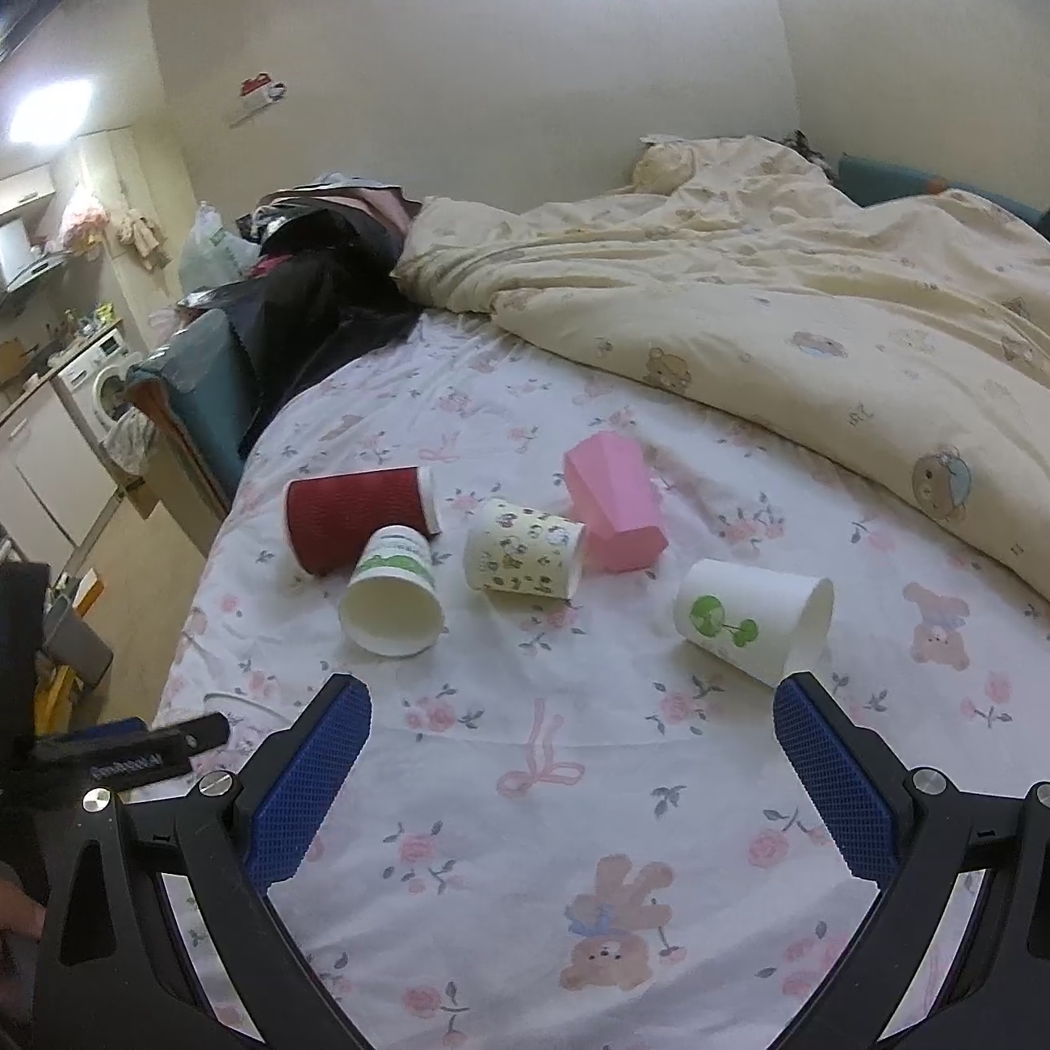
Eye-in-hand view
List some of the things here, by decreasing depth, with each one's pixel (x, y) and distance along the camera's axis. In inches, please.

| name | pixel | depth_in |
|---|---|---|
| white plastic bag | [212, 256] | 31.2 |
| blue chair | [199, 390] | 18.6 |
| red paper cup | [329, 521] | 14.5 |
| pink plastic cup | [608, 481] | 14.1 |
| white paper cup | [510, 548] | 12.7 |
| white paper cup | [390, 606] | 12.4 |
| white paper cup | [772, 626] | 9.4 |

